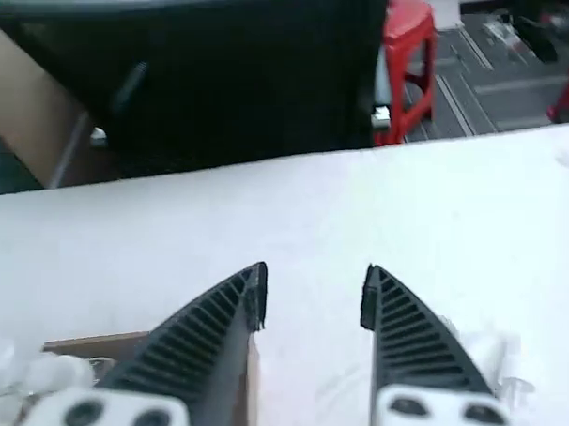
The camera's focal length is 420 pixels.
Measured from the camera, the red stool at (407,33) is 47.2 inches away.
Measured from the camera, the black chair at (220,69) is 20.9 inches away.
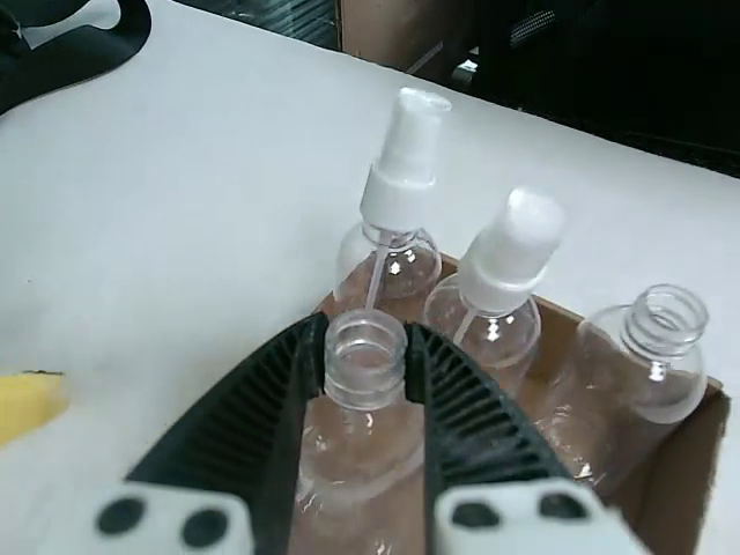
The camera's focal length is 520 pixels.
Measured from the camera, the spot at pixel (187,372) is 11.4 inches away.
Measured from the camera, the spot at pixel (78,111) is 18.6 inches away.
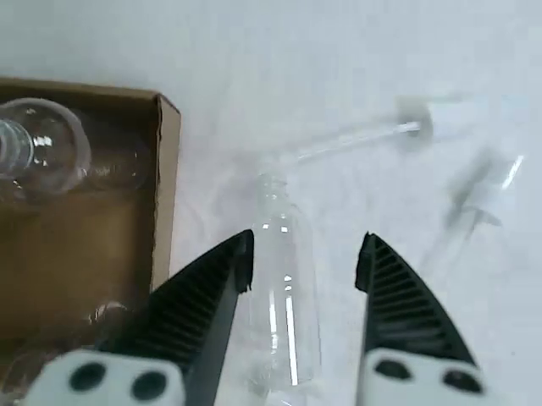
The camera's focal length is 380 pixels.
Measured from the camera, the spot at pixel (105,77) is 10.1 inches away.
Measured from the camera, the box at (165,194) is 8.5 inches away.
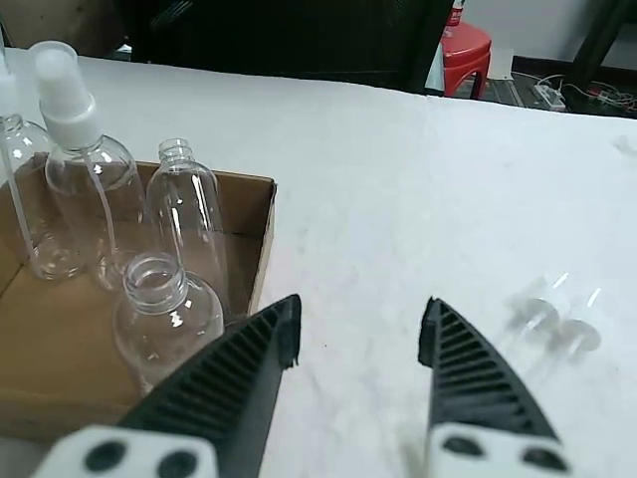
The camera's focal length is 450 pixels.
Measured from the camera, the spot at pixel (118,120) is 16.5 inches away.
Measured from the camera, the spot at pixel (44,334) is 10.3 inches away.
